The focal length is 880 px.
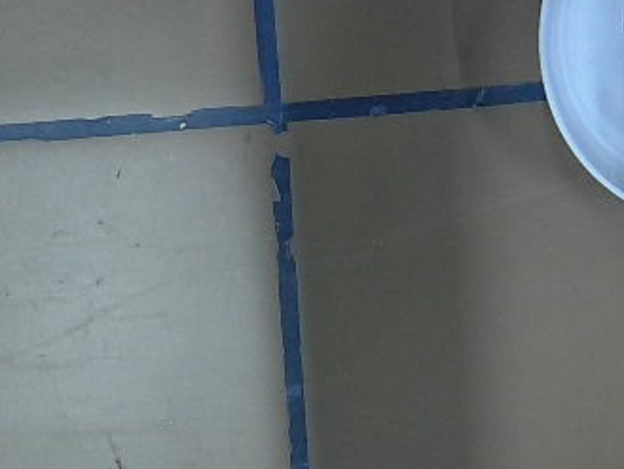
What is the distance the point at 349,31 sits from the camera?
0.44 metres

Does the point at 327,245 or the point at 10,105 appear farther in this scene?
the point at 327,245

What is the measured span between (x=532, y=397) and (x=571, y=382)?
23 mm

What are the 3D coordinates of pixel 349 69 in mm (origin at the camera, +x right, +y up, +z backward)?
(19, 84, -449)

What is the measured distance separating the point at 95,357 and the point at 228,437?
0.288ft

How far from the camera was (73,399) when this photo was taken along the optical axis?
48.3 centimetres

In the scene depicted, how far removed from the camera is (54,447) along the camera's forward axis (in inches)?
19.26

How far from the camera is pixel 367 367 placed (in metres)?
0.49

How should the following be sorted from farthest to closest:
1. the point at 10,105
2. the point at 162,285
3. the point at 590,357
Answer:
the point at 590,357
the point at 162,285
the point at 10,105

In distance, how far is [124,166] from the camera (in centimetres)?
45.1

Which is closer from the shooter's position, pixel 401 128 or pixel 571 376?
pixel 401 128

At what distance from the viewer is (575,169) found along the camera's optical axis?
18.65 inches

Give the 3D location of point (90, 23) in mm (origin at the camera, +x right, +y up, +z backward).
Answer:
(-111, 105, -430)

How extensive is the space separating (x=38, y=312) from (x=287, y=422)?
0.15 meters

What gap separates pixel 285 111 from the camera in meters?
0.45

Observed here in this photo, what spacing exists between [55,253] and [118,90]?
0.09 meters

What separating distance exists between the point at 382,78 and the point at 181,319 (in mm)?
167

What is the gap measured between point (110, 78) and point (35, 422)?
0.648 ft

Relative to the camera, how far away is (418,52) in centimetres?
45.0

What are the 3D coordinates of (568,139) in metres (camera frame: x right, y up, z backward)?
(0.125, 0.047, -0.444)

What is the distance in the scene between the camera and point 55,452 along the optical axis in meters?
0.49

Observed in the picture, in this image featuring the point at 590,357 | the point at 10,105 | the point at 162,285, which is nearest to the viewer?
the point at 10,105

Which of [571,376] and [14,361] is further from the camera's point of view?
[571,376]
